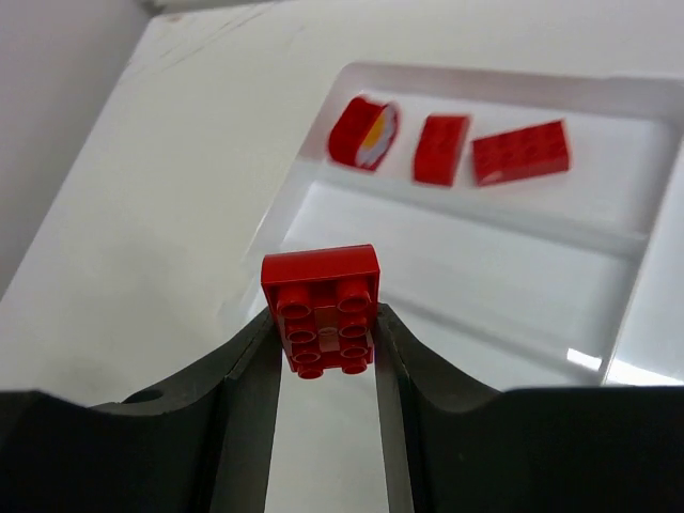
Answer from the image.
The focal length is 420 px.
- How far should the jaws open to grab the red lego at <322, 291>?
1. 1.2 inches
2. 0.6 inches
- 1.
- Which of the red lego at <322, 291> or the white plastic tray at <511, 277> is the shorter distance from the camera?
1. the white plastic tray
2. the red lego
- 2.
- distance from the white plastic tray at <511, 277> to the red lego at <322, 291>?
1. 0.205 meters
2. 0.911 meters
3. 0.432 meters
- 1.
